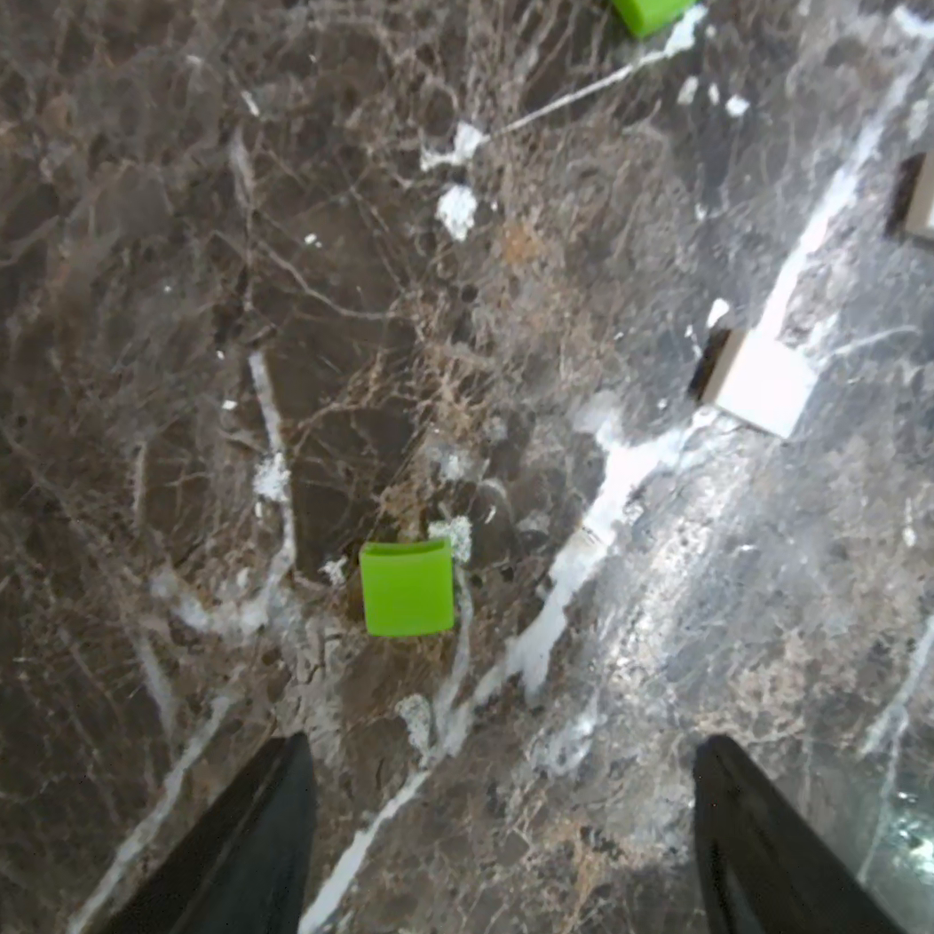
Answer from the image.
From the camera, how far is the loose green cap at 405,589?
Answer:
Looks like 12.1 centimetres.
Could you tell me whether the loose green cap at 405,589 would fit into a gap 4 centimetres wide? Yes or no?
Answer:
yes
